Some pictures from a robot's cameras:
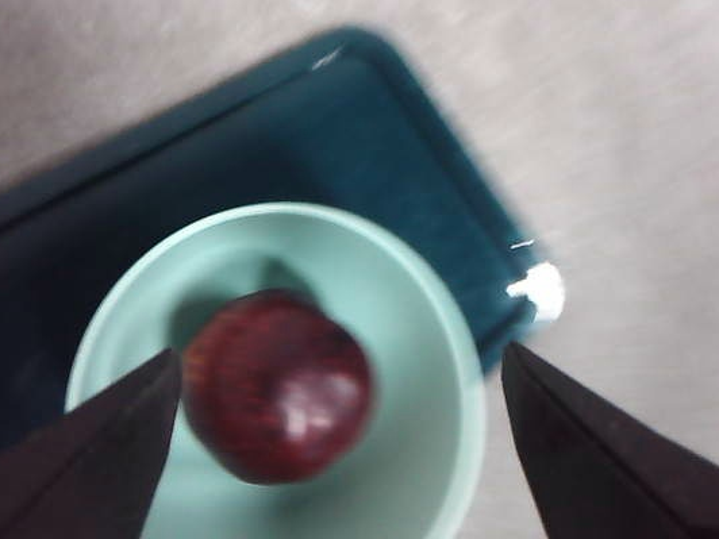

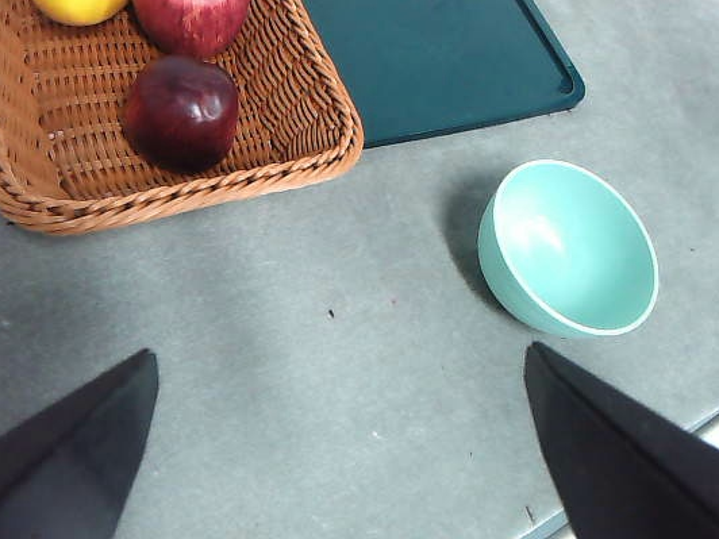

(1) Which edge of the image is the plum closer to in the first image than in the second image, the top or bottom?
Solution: bottom
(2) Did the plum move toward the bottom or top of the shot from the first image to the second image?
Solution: top
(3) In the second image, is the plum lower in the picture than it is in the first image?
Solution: no
